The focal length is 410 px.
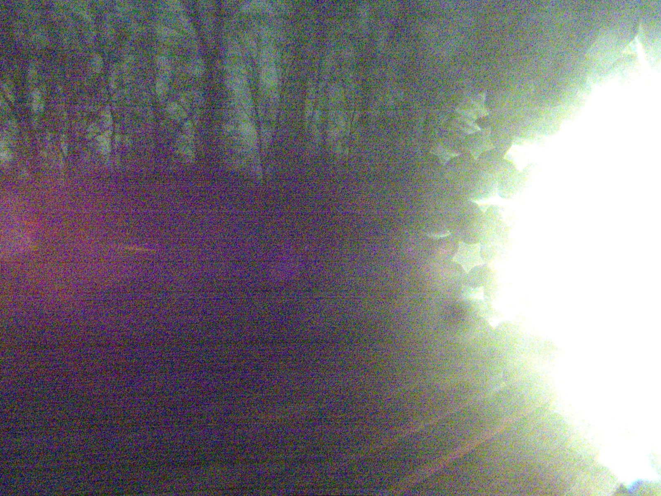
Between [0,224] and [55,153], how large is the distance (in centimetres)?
1868

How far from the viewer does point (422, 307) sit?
9.09 m

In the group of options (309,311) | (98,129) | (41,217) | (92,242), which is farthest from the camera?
(309,311)

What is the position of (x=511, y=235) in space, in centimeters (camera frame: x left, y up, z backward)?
(-524, 34, -1176)

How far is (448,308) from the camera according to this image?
9.09m

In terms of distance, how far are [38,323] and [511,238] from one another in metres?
12.6

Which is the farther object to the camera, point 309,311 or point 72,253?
point 309,311

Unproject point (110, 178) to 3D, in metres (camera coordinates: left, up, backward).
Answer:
(3.72, 1.13, -6.99)

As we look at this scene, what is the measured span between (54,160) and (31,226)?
18793mm

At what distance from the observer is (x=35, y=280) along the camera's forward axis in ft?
21.2

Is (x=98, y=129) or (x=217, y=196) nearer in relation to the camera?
(x=98, y=129)

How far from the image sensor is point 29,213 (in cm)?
748

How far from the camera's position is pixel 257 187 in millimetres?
7471

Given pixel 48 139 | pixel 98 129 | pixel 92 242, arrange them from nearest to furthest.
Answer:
1. pixel 98 129
2. pixel 92 242
3. pixel 48 139

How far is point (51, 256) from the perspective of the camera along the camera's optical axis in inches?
321

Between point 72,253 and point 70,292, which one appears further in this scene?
point 72,253

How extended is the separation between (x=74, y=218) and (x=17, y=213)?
9.08 ft

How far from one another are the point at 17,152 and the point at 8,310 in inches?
1501

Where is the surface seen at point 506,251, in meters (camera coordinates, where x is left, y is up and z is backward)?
(-5.04, -0.10, -11.66)

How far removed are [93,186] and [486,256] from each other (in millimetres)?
11395

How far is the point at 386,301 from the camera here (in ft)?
28.8

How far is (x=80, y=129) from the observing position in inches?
231

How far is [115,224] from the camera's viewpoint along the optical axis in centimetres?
636
